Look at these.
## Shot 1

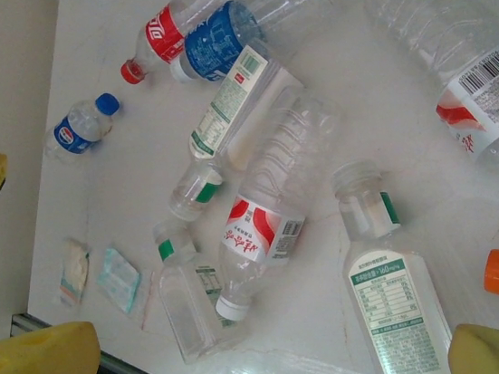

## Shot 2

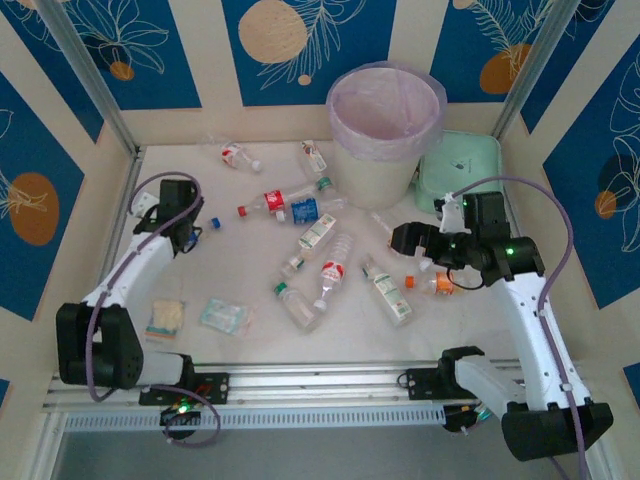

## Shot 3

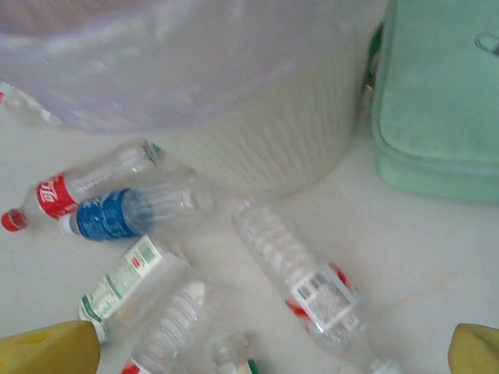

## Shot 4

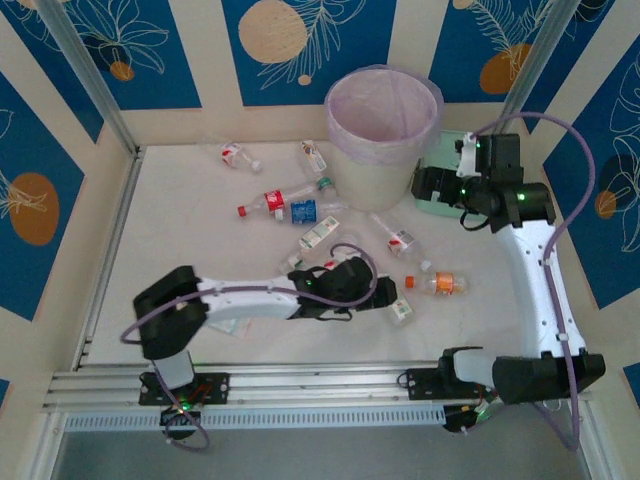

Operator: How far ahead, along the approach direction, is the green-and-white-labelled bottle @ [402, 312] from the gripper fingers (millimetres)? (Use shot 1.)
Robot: 112 mm
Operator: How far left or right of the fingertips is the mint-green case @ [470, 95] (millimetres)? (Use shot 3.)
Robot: right: 175 mm
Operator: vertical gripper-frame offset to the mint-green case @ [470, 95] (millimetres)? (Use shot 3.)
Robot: up: 24 mm
